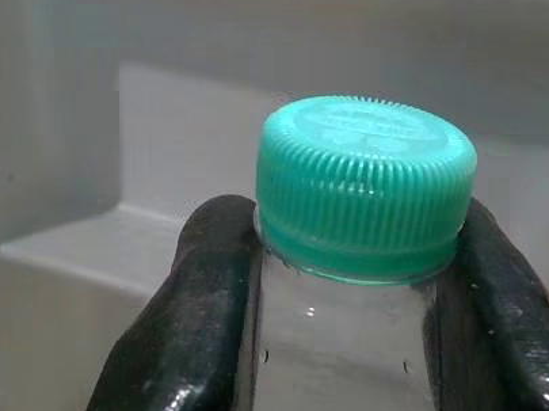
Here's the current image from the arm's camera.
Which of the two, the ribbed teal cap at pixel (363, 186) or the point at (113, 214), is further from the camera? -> point at (113, 214)
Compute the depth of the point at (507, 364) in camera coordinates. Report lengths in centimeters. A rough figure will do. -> 6
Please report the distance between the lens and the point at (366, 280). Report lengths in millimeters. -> 72
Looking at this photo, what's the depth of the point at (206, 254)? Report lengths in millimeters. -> 72
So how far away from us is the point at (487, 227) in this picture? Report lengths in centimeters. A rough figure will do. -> 8
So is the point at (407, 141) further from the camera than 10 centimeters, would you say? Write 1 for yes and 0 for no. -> 0
